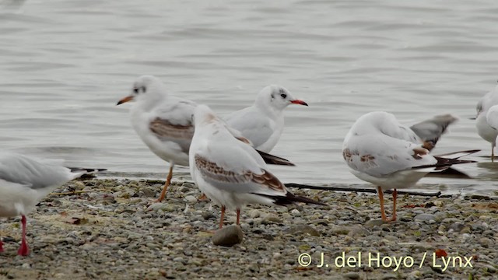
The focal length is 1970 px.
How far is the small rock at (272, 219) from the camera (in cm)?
1512.5
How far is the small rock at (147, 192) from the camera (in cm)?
1804.7
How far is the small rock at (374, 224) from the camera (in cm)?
1538.3
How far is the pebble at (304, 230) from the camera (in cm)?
1430.5
